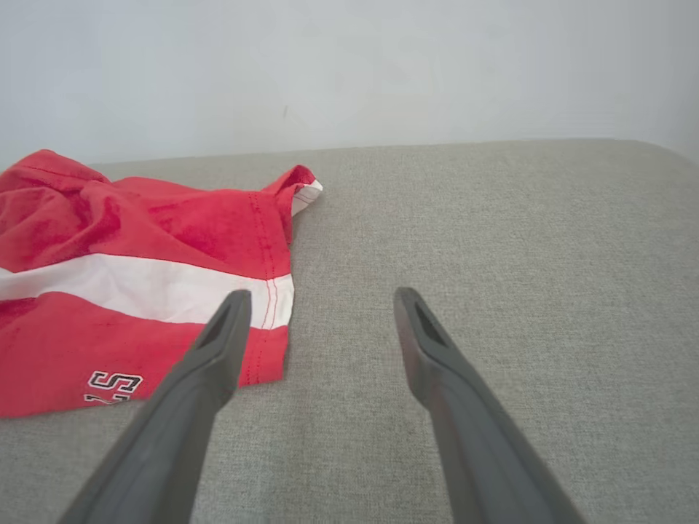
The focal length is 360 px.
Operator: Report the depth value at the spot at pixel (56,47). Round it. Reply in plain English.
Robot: That's 50 centimetres.
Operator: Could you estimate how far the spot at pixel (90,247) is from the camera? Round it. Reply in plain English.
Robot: Depth: 22 centimetres.
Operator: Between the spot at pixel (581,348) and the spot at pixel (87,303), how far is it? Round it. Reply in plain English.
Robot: They're about 29 centimetres apart.
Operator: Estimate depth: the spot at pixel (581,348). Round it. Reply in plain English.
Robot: 20 centimetres or so.
